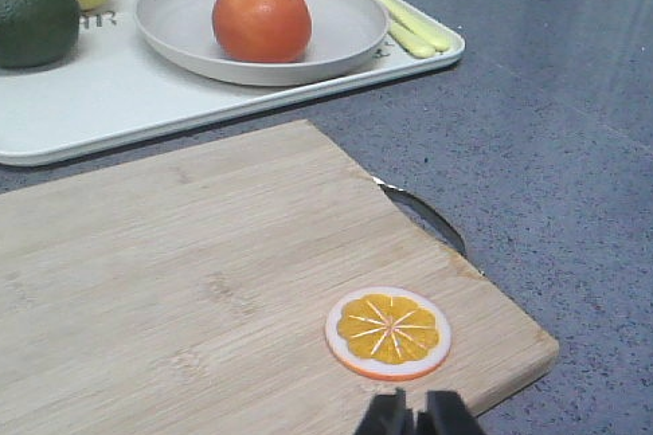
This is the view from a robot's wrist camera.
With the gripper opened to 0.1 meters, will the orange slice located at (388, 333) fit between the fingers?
Yes.
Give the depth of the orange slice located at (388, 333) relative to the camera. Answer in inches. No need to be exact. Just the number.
12
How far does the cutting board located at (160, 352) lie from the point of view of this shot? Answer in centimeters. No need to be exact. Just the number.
29
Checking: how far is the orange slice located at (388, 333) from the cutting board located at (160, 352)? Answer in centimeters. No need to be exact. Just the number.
10
